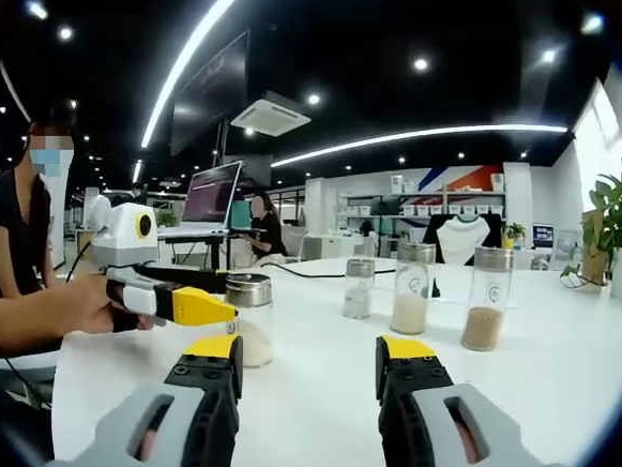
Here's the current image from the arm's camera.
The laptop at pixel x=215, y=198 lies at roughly 0.75 m from the camera.
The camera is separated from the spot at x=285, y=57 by 2.14 m.
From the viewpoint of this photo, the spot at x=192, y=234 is 0.60 m away.
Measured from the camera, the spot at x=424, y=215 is 4.62 m away.
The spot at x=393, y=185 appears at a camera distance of 5.10 m.
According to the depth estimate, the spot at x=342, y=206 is 5.87 m from the camera.
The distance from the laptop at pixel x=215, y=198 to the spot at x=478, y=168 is 5.37 m.
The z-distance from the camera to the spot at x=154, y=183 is 5.24 m.
